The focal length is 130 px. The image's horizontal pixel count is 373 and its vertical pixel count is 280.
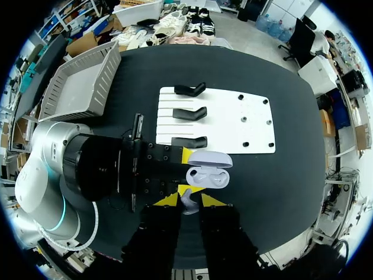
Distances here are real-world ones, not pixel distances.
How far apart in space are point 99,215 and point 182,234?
0.236 metres

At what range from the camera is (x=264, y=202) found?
0.255m

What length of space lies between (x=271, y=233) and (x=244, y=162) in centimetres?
27.2

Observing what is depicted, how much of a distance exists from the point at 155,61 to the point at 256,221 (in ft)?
1.767

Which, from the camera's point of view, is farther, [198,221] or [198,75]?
[198,75]

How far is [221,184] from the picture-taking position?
0.432 ft

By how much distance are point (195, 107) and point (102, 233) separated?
0.442 m

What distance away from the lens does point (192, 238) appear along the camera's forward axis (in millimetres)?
237

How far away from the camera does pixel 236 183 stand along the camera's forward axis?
0.263 metres

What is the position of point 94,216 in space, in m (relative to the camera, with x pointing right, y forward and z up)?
(-0.269, 0.234, -0.216)

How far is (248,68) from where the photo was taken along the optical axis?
319 mm

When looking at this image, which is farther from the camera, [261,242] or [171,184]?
[261,242]

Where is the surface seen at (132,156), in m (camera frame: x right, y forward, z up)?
(-0.066, 0.141, -0.019)

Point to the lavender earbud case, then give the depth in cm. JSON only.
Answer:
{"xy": [209, 171], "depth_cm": 13.5}

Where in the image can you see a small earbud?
[188,203]

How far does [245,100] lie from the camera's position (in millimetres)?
287

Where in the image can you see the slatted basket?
(81, 87)

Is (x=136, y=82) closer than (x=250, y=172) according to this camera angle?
No

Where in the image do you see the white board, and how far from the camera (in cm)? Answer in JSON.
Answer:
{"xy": [235, 125], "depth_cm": 27.6}

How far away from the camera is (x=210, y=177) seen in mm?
134

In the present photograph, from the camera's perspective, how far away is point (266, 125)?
27.9 centimetres
